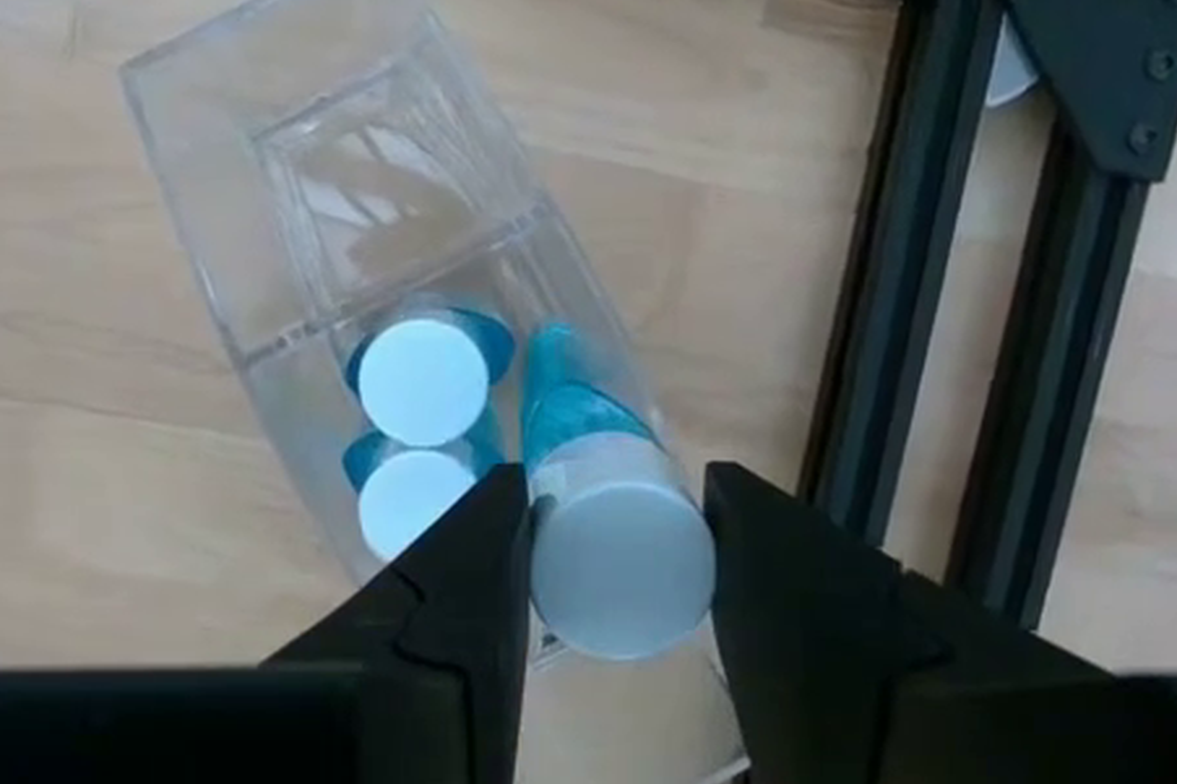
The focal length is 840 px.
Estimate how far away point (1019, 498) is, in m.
0.242
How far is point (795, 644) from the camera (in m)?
0.073
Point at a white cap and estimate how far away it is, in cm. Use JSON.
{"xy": [420, 384], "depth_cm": 14.8}
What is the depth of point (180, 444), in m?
0.235
